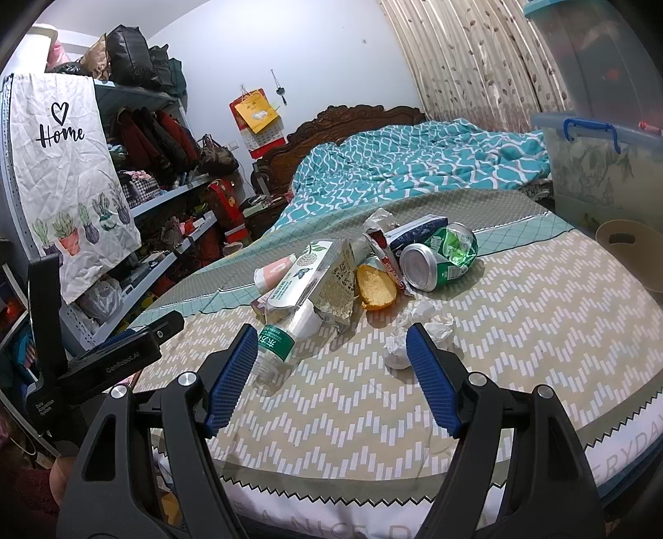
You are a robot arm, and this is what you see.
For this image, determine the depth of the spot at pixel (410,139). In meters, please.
About 1.87 m.
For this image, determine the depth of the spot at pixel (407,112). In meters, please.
About 2.13 m.
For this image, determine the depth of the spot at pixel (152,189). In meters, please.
About 1.40 m.
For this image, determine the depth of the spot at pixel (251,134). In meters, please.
About 2.21 m.
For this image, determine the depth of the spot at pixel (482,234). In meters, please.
About 0.38 m.
